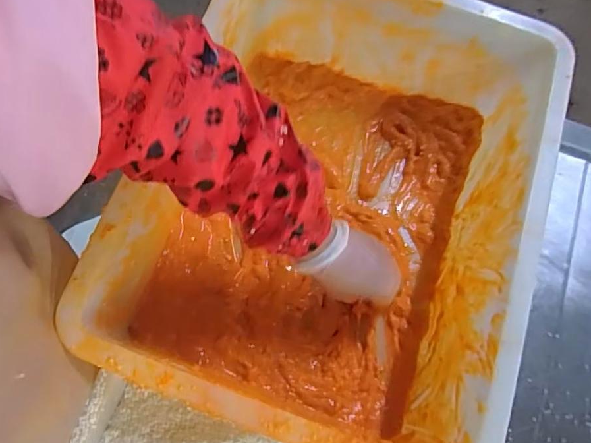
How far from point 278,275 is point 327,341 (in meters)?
0.09

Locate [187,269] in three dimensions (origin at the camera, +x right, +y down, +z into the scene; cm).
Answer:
(-12.5, 5.6, 52.0)

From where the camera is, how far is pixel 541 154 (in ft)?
1.64

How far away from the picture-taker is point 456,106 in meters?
0.65

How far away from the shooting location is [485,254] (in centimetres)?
50.4

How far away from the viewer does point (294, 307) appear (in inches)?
21.04

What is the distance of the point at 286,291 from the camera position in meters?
0.54

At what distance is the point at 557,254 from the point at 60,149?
0.60m

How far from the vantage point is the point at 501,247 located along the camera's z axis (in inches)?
18.90

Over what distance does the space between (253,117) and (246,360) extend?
0.883 feet

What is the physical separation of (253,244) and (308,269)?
6.5 cm

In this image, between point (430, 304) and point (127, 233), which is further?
point (430, 304)

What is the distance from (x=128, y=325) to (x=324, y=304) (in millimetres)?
223

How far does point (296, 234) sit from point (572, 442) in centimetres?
40.8

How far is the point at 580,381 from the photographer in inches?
22.38

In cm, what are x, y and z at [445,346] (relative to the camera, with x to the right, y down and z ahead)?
(15.3, 13.1, 49.5)

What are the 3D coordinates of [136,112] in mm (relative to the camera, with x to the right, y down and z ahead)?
(-100, -67, 287)

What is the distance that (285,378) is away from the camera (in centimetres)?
49.5

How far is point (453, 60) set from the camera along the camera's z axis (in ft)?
2.02

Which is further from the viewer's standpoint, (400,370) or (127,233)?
(400,370)

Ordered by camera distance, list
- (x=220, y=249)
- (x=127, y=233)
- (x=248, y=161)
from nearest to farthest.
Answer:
(x=248, y=161), (x=127, y=233), (x=220, y=249)

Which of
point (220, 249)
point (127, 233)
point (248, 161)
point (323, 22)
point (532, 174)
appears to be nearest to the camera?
point (248, 161)

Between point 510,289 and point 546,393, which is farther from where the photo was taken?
point 546,393
